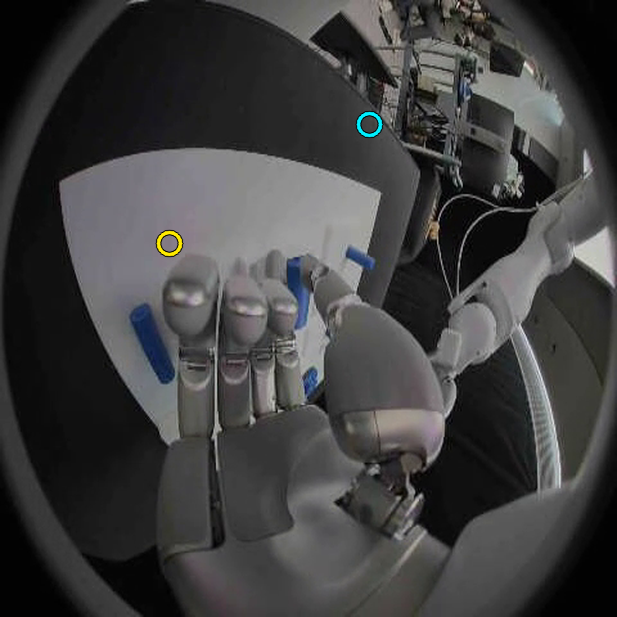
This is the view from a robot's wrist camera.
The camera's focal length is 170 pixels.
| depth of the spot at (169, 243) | 3.3 inches. |
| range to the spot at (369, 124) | 6.8 inches. |
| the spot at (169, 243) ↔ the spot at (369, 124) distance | 10.1 inches. |
